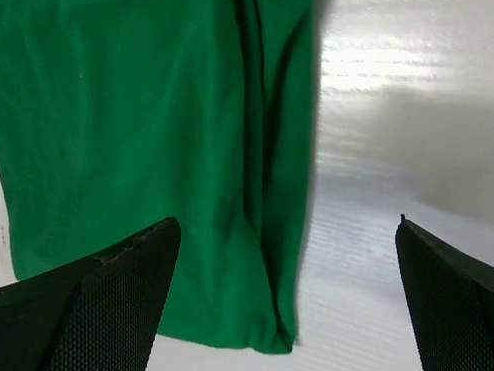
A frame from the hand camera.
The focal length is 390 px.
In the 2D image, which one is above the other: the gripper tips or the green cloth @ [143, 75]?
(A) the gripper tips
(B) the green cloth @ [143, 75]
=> (B)
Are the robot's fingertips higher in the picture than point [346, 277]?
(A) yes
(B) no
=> (A)
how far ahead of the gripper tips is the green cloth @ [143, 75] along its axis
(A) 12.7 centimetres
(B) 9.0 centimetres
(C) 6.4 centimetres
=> (C)
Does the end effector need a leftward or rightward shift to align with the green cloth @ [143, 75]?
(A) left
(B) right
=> (A)
